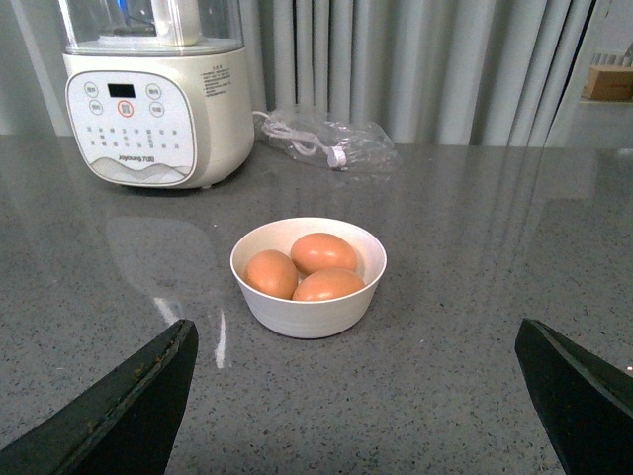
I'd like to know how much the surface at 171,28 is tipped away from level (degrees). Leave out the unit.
85
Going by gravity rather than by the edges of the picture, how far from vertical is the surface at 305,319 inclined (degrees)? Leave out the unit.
15
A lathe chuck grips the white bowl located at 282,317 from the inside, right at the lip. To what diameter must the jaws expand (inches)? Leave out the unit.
4.3
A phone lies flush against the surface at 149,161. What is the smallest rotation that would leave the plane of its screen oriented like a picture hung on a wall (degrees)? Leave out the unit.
1
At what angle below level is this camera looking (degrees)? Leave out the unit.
30
